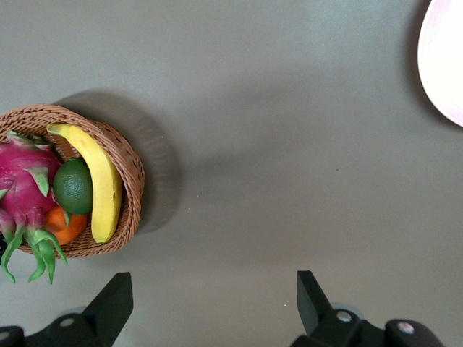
Would the NumPy slice img[:, :img.shape[1] // 2] include the part of the wicker basket at column 31, row 118?
Answer:
yes
Suppose the lens faces south horizontally: is the banana more to the east or west of the image centre?
Answer:
east
Should a centred tool travel towards or away from the right side of the frame to grab the green fruit at column 73, row 188?
Answer:
away from
If the banana were pushed to the right in the image, would it end up nearer the photo's centre?
Answer:
yes
With x growing to the right, is centre_x minus the green fruit at column 73, row 188's x less than zero?
Answer:
no
